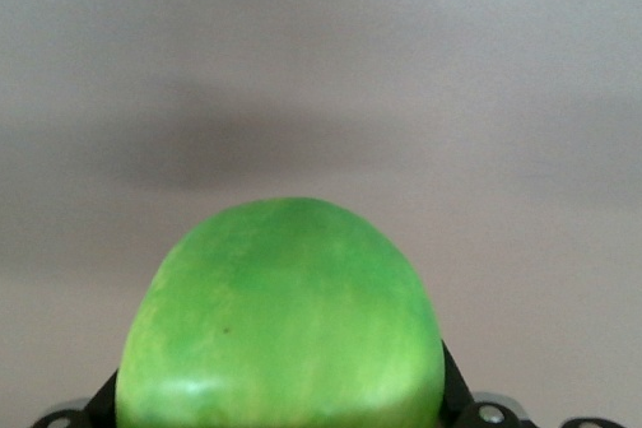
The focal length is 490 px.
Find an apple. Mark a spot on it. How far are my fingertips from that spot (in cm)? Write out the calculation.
Where the fingertips would meet: pixel (291, 353), depth ~ 16.4 cm
Apple: pixel (283, 356), depth ~ 9.7 cm
Ahead = object depth - fingertip depth = 9.7 - 16.4 = -6.7 cm
Right of the fingertips ~ 0.3 cm
Down from the fingertips ~ -2.4 cm
Total distance = sqrt(ahead**2 + right**2 + down**2) = sqrt((-6.7)**2 + 0.3**2 + (-2.4)**2) = 7.1 cm
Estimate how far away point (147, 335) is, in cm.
10.7
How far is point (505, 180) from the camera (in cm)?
33.9
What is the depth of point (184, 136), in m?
0.34
